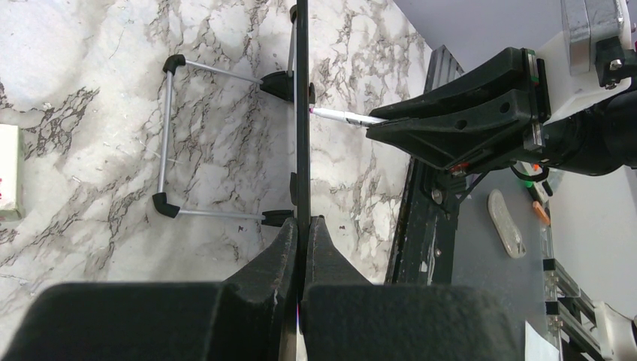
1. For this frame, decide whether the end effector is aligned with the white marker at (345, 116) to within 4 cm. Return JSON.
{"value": false}
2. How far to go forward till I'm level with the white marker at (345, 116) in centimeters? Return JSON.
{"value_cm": 14.7}
